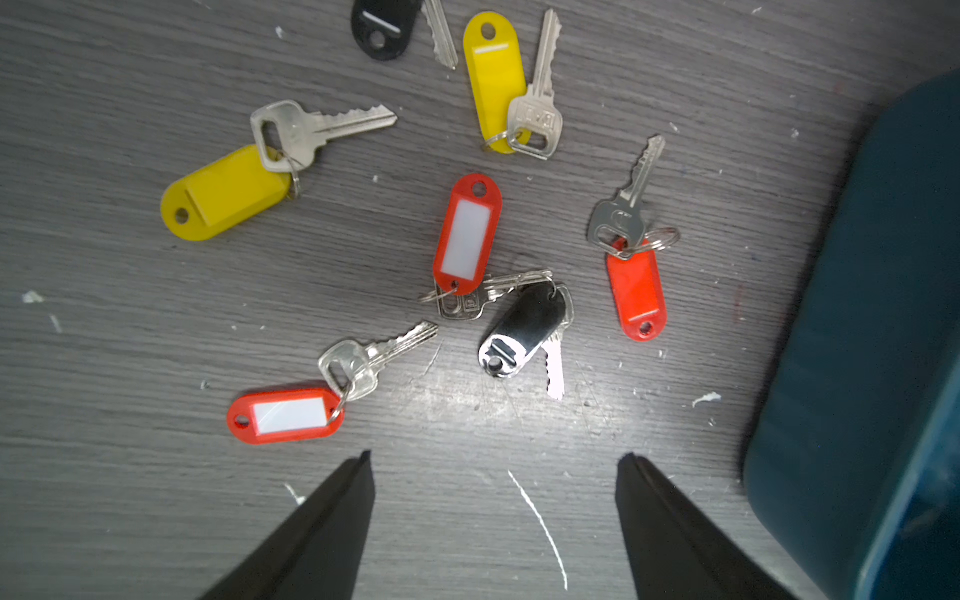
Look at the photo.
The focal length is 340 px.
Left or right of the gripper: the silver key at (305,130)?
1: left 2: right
1
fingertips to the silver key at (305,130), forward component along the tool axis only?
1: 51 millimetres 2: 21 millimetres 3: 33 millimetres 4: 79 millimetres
4
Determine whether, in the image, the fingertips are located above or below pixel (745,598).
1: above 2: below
1
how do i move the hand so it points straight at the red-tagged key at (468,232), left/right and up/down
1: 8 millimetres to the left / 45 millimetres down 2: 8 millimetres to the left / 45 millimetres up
2
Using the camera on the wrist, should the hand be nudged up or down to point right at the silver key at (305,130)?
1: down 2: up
2
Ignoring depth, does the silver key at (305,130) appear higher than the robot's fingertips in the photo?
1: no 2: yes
2
